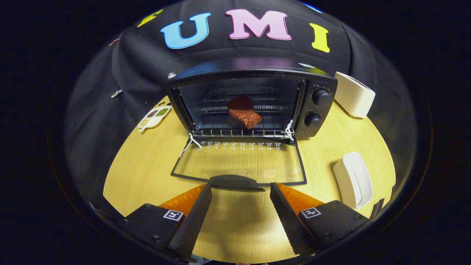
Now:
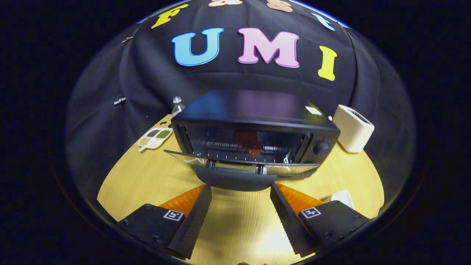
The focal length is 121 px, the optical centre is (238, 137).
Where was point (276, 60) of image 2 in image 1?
[268, 34]
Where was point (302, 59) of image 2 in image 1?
[294, 33]
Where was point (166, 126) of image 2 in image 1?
[164, 105]
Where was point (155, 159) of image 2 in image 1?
[155, 136]
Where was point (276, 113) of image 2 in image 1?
[268, 65]
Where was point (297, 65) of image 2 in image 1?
[289, 38]
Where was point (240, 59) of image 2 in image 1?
[231, 35]
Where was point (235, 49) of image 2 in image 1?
[225, 28]
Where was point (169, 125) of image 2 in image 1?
[168, 103]
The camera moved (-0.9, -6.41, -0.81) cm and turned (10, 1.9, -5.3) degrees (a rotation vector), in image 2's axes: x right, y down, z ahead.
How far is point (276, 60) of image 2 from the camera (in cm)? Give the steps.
In image 1: (268, 34)
Lens distortion: too large to triangulate
Depth by eye: about 51.2 cm
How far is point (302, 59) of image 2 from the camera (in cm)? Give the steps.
In image 1: (294, 33)
Lens distortion: too large to triangulate
Depth by eye: about 48.6 cm
